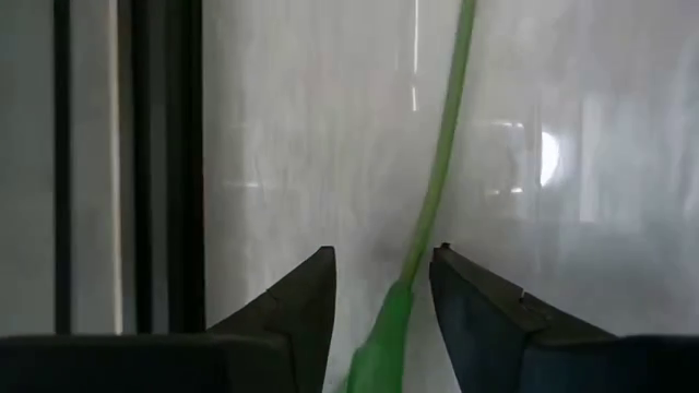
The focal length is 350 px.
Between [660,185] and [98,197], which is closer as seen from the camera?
[660,185]

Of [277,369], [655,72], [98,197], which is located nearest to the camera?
[277,369]

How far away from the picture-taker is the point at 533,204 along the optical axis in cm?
10.9

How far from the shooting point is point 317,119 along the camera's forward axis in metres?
0.122

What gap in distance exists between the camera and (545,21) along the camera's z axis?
0.106 metres

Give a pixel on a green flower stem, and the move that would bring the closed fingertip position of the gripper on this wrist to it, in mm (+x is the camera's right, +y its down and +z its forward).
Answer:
[436, 186], offset (17, -23, 3)

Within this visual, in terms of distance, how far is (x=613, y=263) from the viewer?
10.5cm

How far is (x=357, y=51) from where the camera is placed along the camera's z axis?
119mm

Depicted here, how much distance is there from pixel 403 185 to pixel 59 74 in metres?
0.138

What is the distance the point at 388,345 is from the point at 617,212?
80mm

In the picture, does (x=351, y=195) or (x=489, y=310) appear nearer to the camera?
(x=489, y=310)

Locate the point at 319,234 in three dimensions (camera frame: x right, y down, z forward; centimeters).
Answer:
(-1.2, 1.2, 12.4)

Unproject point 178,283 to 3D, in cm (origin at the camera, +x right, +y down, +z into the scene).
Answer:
(-6.0, 2.9, 12.1)

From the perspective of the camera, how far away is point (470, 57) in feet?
0.365

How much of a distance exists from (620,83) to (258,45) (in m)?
0.117

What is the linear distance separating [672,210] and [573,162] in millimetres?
30

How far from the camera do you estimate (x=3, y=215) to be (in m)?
0.148

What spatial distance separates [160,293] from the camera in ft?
0.392
